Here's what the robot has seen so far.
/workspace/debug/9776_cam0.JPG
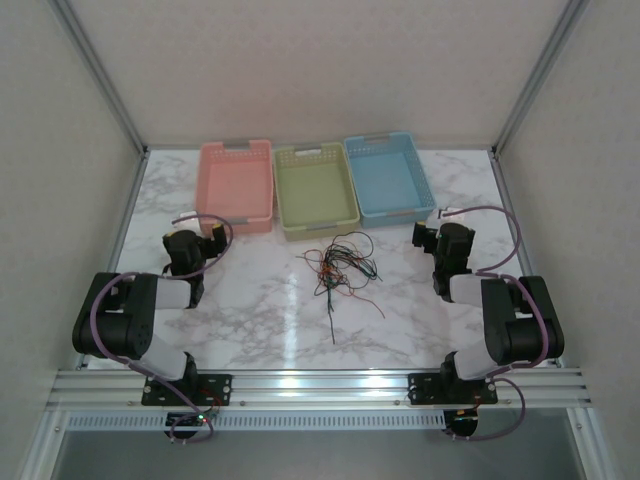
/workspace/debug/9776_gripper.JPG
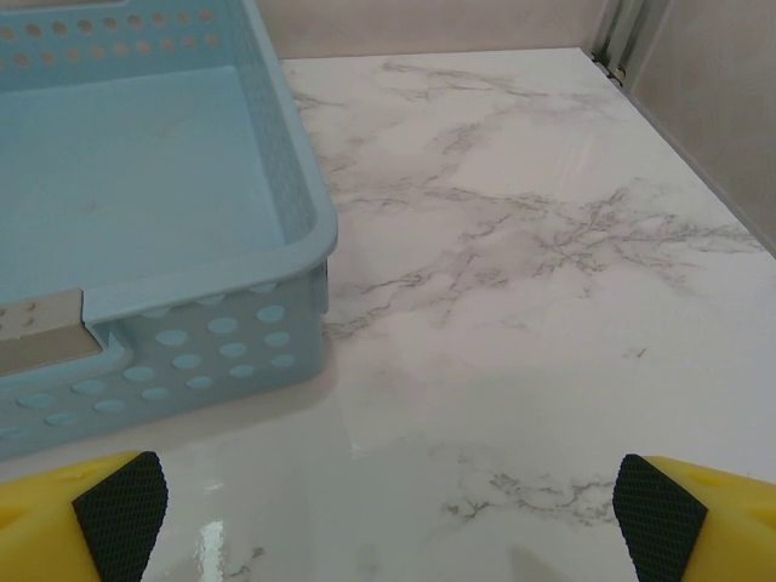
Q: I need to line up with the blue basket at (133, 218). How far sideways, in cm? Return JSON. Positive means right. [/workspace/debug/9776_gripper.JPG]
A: {"right_cm": -13.2}
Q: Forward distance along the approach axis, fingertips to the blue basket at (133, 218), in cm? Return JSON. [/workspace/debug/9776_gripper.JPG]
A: {"value_cm": 16.6}
